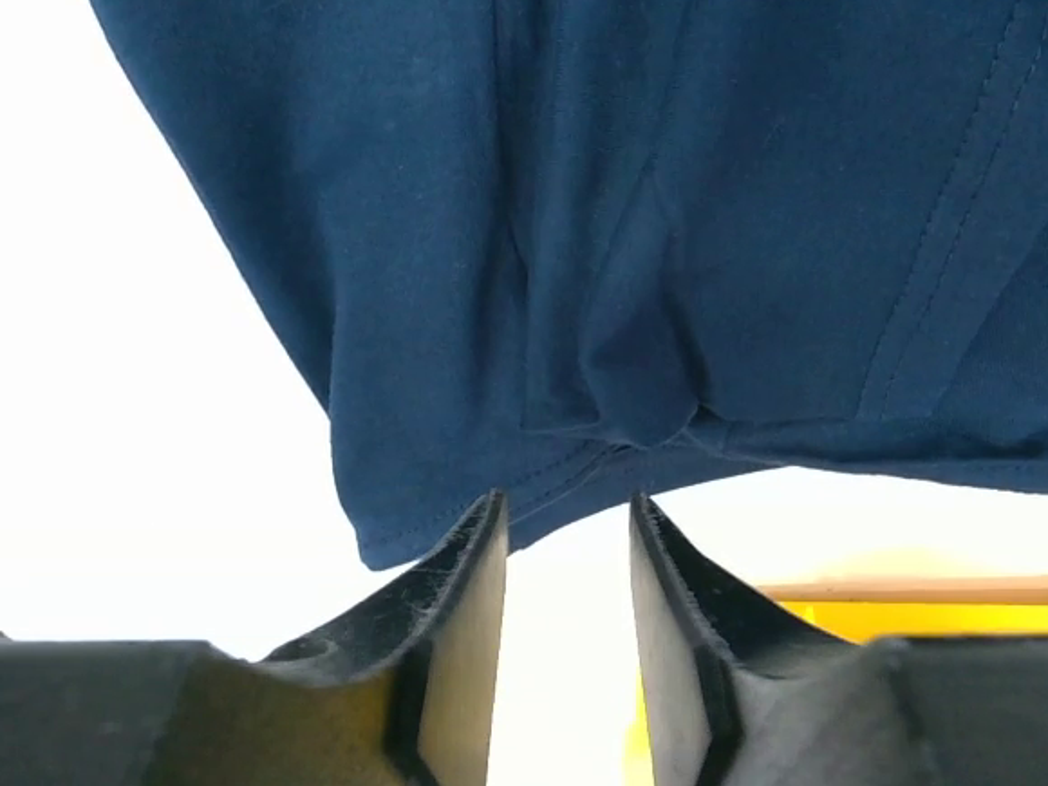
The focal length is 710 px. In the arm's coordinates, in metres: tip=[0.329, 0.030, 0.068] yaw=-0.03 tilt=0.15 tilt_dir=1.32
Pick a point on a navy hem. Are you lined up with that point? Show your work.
Navy hem: pixel (645, 423)
Going straight down, the gripper lands at: (560, 395)
Offset right in the image ≈ 0.020 m
Offset up in the image ≈ -0.002 m
Image right, in the arm's axes = (cos(yaw), sin(yaw)) = (cos(-0.03), sin(-0.03)) = (1.000, -0.030)
Image up, in the arm's axes = (-sin(yaw), cos(yaw)) = (0.030, 1.000)
Move = offset right × image right + offset up × image up = 0.020 × (1.000, -0.030) + (-0.002) × (0.030, 1.000) = (0.020, -0.003) m
New position = tip + move = (0.329, 0.030) + (0.020, -0.003) = (0.349, 0.027) m
Length of the move = √(0.020² + (-0.003)²) = 0.02022 m
Lined up (within 0.02 m)? 0.02022 ≥ 0.02, so no
